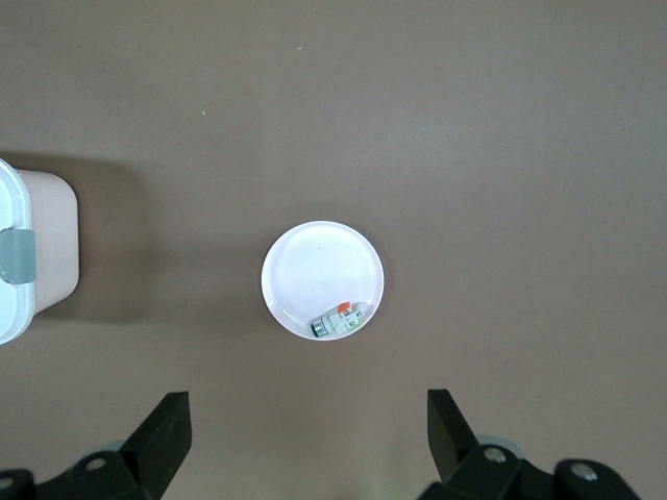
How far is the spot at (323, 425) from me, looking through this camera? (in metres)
approx. 0.669 metres
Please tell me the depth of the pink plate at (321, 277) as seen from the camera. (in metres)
approx. 0.621 metres
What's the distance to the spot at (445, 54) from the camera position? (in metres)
approx. 0.572 metres
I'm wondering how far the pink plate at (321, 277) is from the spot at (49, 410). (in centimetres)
approx. 51.8 centimetres
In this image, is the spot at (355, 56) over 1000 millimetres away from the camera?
no
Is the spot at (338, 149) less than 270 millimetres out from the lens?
no
